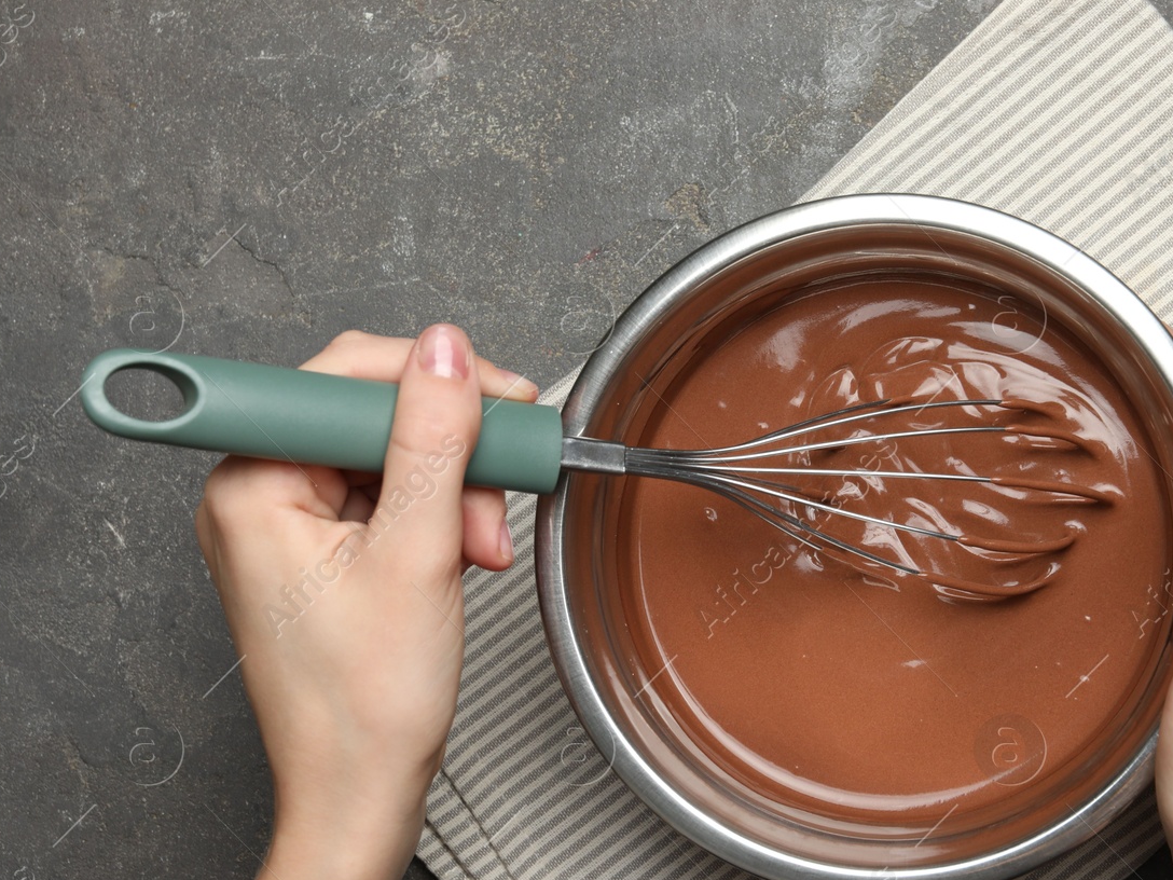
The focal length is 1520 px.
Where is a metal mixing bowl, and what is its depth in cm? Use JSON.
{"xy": [665, 356], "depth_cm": 46.4}
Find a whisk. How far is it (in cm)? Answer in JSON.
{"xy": [543, 445], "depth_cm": 42.2}
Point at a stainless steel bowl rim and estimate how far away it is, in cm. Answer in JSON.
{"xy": [557, 520], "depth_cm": 44.0}
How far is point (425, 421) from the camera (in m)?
0.41
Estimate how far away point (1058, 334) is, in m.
0.47
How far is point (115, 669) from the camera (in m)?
0.54
